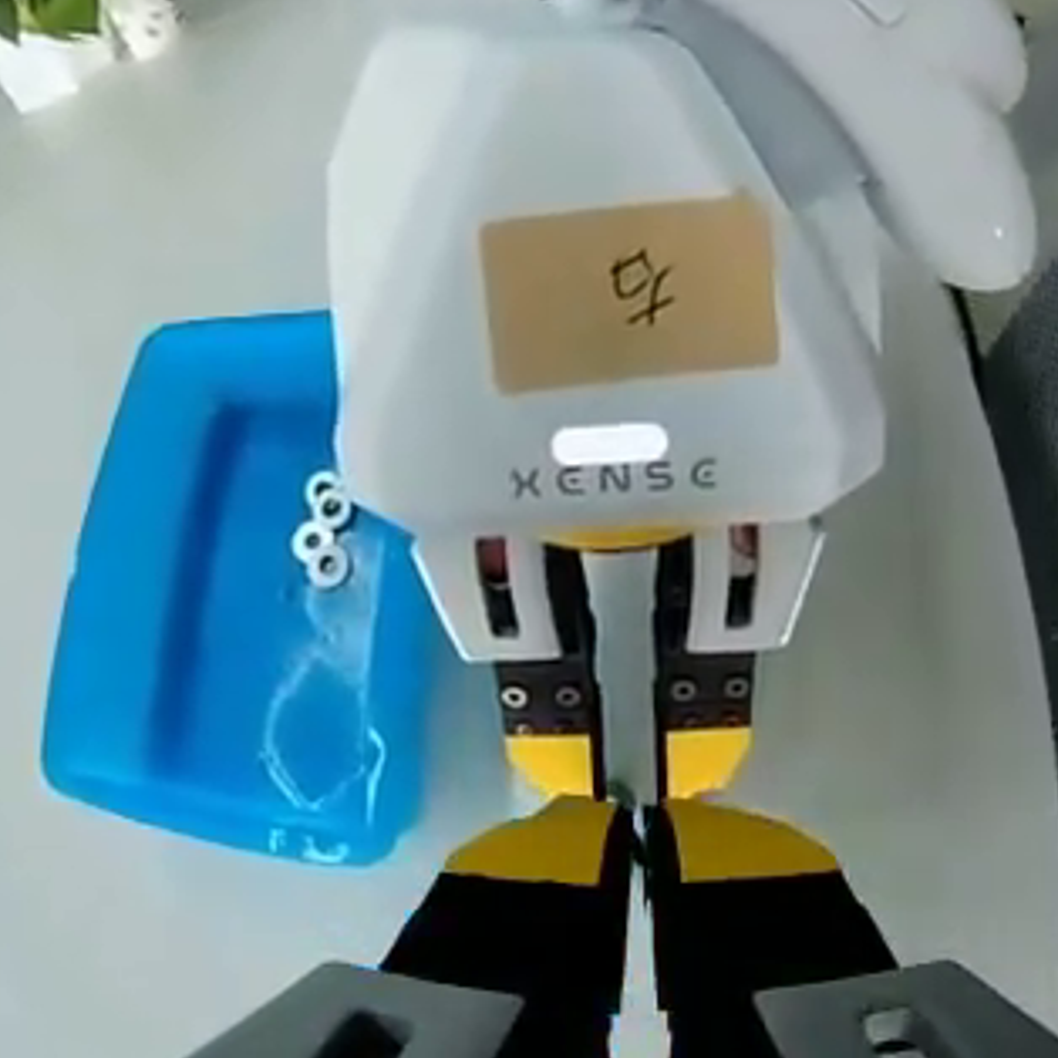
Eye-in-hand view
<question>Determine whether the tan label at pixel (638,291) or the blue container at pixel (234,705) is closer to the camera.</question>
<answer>the tan label</answer>
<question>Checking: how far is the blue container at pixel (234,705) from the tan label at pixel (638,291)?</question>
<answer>0.22 metres</answer>
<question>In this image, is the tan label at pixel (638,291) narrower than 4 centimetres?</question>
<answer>yep</answer>
